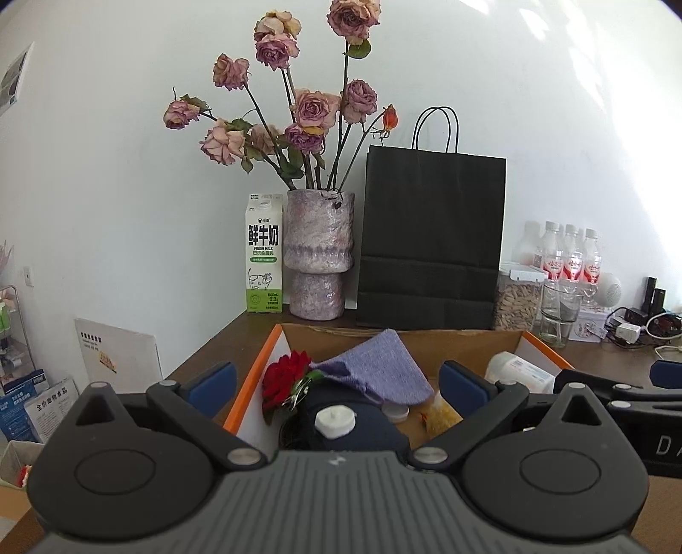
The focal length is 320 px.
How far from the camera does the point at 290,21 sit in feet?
1.255

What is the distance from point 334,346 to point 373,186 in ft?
0.977

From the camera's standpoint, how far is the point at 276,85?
23.86 inches

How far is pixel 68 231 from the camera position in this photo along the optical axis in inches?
30.82

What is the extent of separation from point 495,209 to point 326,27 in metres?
0.552

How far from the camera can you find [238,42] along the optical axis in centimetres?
58.6

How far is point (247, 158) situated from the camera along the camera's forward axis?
1.615ft

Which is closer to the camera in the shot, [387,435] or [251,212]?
[387,435]

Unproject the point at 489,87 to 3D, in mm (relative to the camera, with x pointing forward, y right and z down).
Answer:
(544, 332, -435)

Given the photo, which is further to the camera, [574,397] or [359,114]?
[359,114]

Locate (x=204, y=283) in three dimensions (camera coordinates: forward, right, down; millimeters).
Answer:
(745, -333, -5)

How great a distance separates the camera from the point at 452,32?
1.704ft

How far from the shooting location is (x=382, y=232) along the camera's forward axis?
55.1 cm

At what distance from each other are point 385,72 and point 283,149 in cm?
29.5

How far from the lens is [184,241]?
2.387 feet

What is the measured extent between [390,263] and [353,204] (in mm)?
132

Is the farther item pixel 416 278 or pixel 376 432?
pixel 416 278

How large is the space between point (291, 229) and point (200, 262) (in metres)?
0.305

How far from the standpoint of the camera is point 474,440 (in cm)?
6.3

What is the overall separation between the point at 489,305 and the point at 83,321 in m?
1.220

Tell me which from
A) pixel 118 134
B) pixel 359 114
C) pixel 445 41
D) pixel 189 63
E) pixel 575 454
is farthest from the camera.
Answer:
pixel 118 134

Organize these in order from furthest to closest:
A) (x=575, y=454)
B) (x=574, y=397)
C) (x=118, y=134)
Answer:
(x=118, y=134) → (x=574, y=397) → (x=575, y=454)

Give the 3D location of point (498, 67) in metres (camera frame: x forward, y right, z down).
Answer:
(0.527, 0.363, -0.491)
